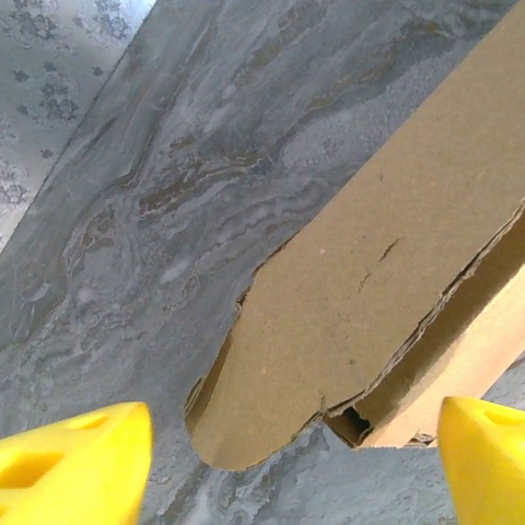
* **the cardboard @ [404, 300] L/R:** Right
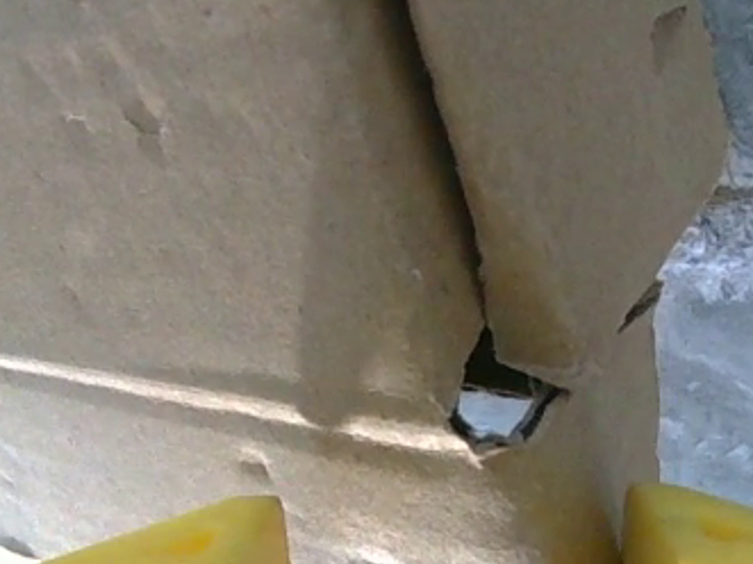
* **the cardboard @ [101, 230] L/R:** Left
